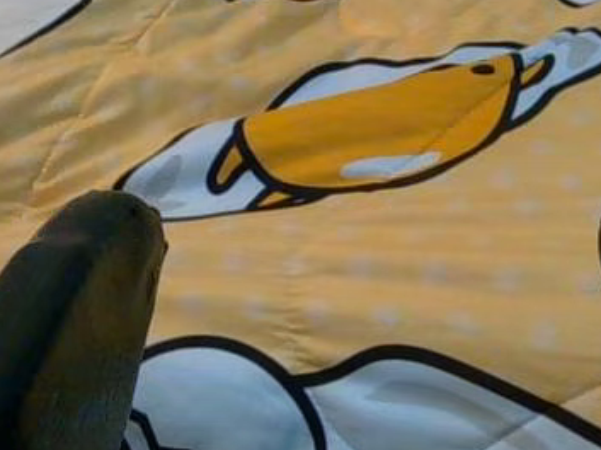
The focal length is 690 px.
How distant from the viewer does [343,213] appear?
0.321 metres

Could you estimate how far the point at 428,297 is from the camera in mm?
278

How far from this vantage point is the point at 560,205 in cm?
28.6

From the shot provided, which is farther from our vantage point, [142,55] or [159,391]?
[142,55]

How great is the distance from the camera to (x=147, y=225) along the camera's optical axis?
0.098 metres

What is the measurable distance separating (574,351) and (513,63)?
0.177m

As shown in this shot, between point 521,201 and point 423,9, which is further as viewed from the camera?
point 423,9

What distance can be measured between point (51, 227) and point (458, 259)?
219mm

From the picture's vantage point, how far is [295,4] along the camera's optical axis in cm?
47.0

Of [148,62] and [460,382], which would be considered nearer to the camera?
[460,382]

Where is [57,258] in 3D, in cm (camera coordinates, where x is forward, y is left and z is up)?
(7.8, 2.7, -0.4)

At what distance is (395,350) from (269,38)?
0.244 metres

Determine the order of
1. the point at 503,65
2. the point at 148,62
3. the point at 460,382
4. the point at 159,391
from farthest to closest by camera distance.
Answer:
the point at 148,62 → the point at 503,65 → the point at 159,391 → the point at 460,382

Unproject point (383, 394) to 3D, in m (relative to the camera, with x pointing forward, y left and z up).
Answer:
(0.271, -0.033, -0.065)

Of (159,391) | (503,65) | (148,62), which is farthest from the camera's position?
(148,62)

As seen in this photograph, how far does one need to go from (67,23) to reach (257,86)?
12.4 centimetres

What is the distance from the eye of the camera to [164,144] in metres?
0.383

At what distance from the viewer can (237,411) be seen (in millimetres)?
294

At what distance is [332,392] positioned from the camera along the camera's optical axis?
0.915 ft

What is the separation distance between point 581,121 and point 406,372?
150 millimetres

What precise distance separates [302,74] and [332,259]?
0.505 ft

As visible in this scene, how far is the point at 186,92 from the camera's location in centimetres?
40.3

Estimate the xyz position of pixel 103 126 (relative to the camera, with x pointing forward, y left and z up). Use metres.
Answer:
(0.392, 0.111, 0.055)
